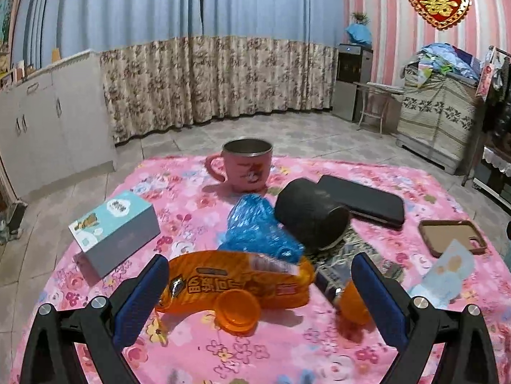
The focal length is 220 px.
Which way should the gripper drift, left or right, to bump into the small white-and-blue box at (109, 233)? left
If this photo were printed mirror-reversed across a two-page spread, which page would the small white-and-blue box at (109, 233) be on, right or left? right
